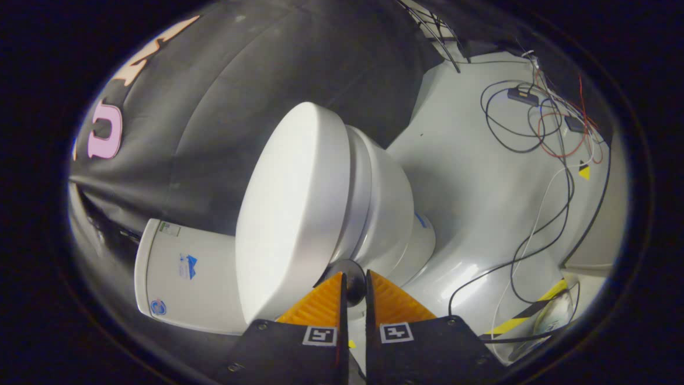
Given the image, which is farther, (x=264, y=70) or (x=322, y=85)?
(x=322, y=85)

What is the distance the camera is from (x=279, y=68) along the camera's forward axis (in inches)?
16.27

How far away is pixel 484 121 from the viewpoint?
436 mm

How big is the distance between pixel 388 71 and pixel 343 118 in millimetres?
263

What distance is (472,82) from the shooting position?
502 millimetres

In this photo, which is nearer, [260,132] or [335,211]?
[335,211]

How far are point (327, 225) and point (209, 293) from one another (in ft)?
1.326

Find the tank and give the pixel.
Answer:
[188,278]

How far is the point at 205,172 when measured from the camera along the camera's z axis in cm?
56.0

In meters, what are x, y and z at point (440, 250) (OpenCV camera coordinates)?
(0.243, 0.164, 0.410)

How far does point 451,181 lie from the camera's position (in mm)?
473

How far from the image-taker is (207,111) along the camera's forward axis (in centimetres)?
42.3

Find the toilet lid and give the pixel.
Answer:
(292, 211)

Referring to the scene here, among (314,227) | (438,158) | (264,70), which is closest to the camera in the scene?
(314,227)

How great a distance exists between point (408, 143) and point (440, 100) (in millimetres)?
258

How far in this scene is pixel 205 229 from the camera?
71.3 cm

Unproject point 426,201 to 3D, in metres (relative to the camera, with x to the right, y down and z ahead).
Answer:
(0.243, 0.028, 0.513)

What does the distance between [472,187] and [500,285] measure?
29.1 cm

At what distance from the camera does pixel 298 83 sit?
0.466 meters

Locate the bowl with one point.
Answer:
(386, 211)
